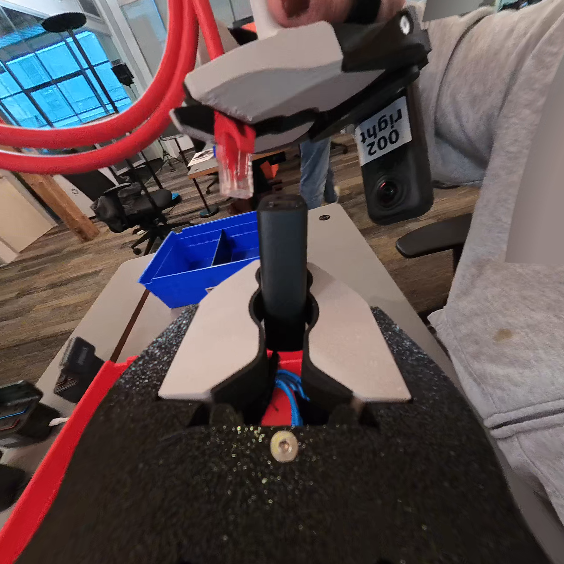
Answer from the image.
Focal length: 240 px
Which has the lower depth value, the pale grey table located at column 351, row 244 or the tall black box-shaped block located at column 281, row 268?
The tall black box-shaped block is in front.
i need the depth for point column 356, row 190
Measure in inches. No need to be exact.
It's about 95 inches away.
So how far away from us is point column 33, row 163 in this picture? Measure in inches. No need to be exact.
About 3 inches.
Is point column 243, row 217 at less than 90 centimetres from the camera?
Yep
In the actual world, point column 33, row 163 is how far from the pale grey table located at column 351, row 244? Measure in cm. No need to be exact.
Straight line: 56 centimetres.
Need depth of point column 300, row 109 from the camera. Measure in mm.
Roughly 103 millimetres.
